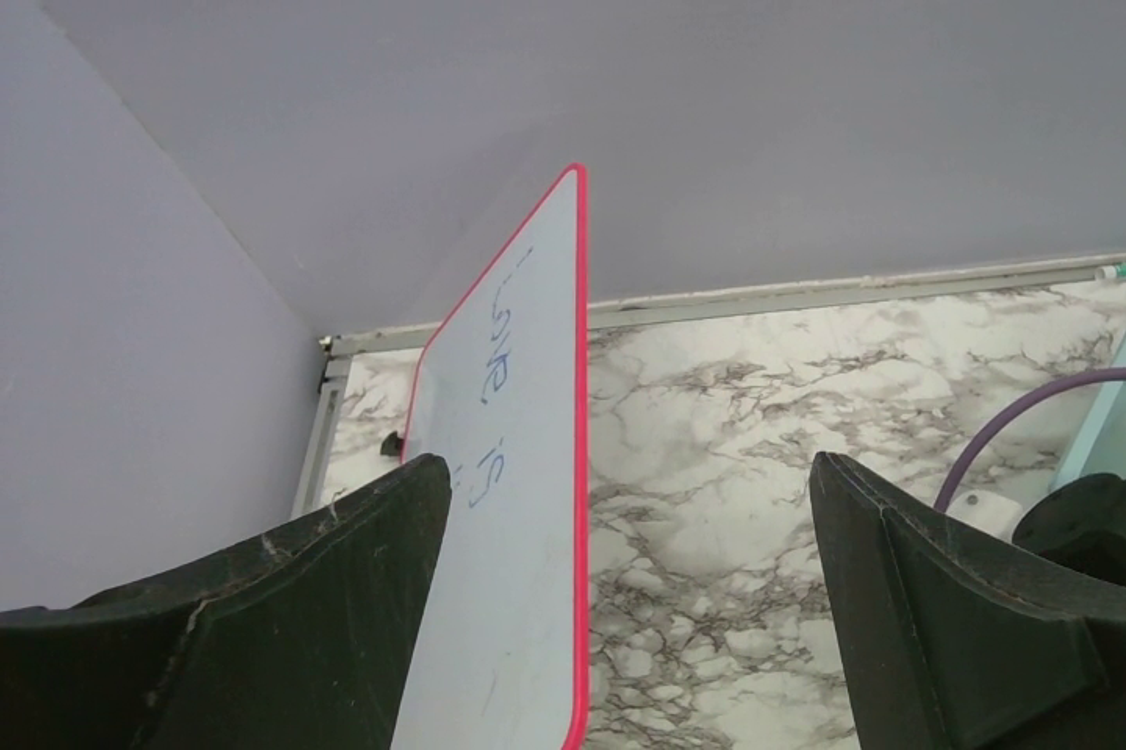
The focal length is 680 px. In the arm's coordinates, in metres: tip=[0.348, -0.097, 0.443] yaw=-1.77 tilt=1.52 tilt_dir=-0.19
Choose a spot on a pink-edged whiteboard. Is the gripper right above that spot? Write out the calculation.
Pink-edged whiteboard: at (515, 517)
Spot straight below the gripper: below the picture
Offset right in the picture ≈ -0.094 m
Offset up in the picture ≈ 0.100 m
Picture right, in the arm's axes = (cos(yaw), sin(yaw)) = (cos(-1.77), sin(-1.77)) = (-0.198, -0.980)
Picture up, in the arm's axes = (-sin(yaw), cos(yaw)) = (0.980, -0.198)
Move = offset right × picture right + offset up × picture up = -0.094 × (-0.198, -0.980) + 0.100 × (0.980, -0.198) = (0.117, 0.072) m
New position = tip + move = (0.348, -0.097) + (0.117, 0.072) = (0.465, -0.025) m
Length of the move = √(0.117² + 0.072²) = 0.137 m
Lined up (within 0.02 m)? 0.137 ≥ 0.02, so no
